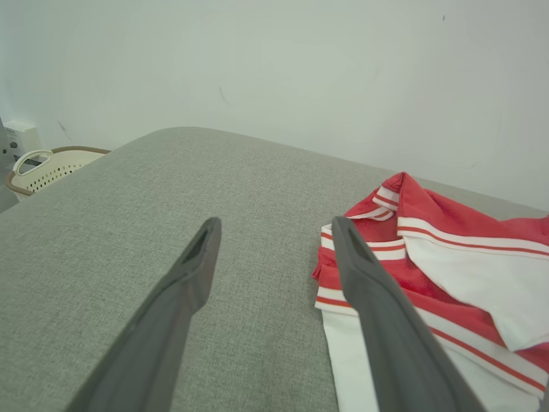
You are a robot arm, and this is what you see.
Query: quick check: the perforated basket at pixel (50, 169) or the crumpled red-and-white garment at pixel (478, 275) closer to cam?
Result: crumpled red-and-white garment
Query: Range to the grey cushion at pixel (135, 188), in cm? A rough figure will do. Leave out the unit.
Result: 28
Query: Which lies at the greater depth: the spot at (311, 331) or the spot at (506, 119)?
Result: spot at (506, 119)
Query: how far away is the spot at (208, 240) from the camera in this shot
(Unit: cm) A rough figure will do. Leave out the unit.
Result: 9
